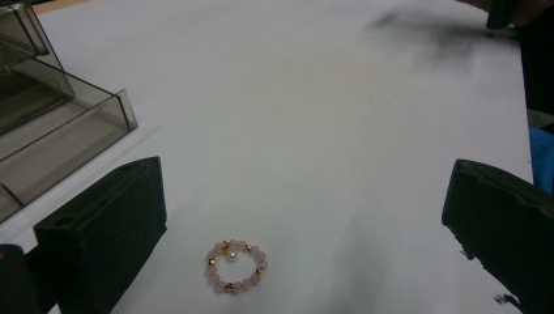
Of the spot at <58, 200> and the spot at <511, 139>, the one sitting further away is the spot at <511, 139>.
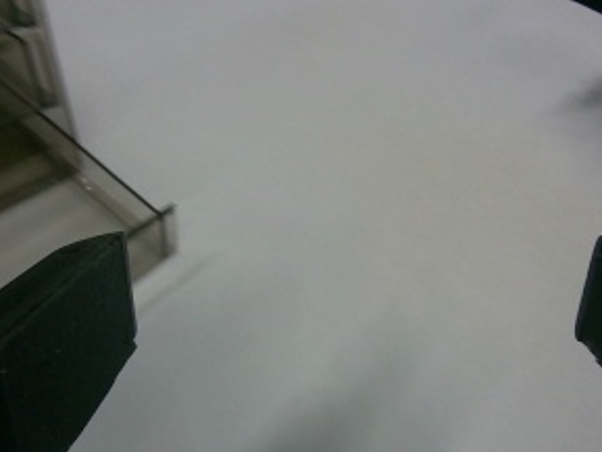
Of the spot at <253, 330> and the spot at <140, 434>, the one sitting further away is the spot at <253, 330>.
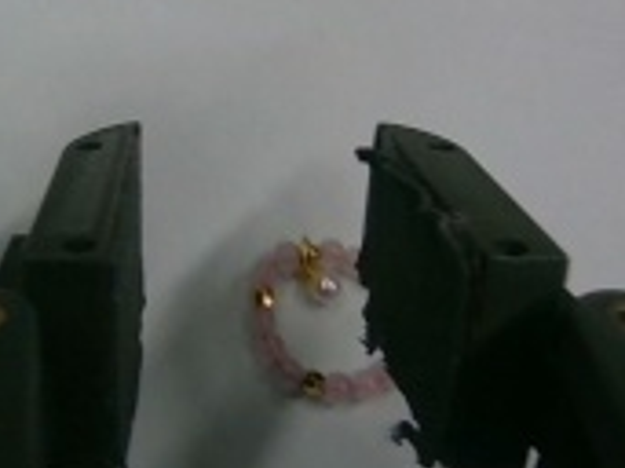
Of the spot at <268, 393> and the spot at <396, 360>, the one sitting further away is the spot at <268, 393>.
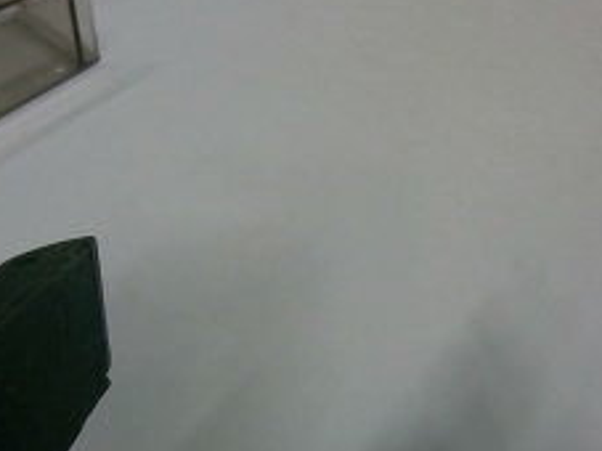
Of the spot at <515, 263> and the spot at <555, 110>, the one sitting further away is the spot at <555, 110>.
